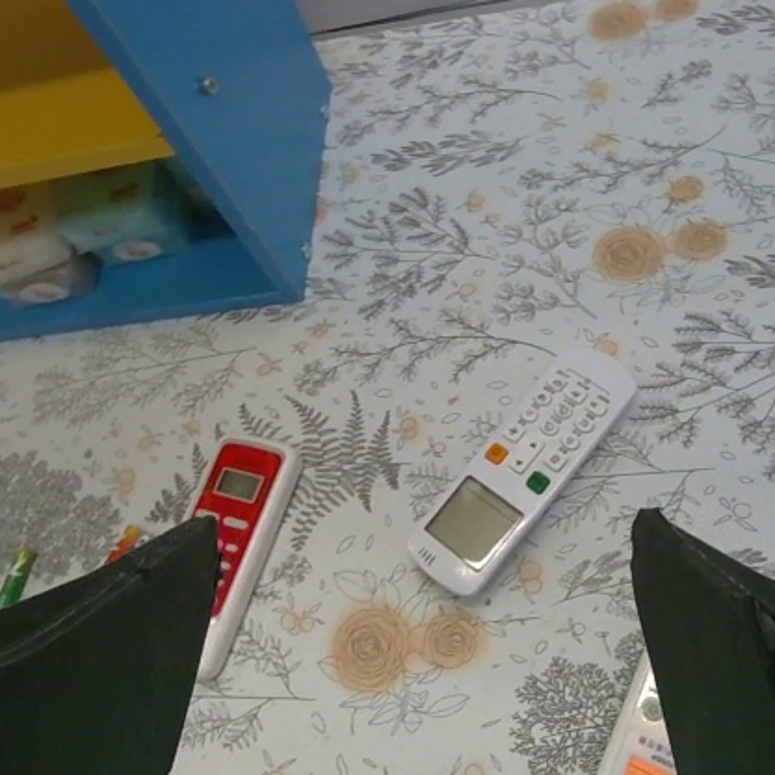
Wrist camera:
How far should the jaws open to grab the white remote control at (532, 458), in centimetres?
4.2
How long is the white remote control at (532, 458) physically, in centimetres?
14.3
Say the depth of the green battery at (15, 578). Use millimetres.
429
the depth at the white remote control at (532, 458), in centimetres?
36.4
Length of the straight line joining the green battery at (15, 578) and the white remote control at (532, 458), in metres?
0.312
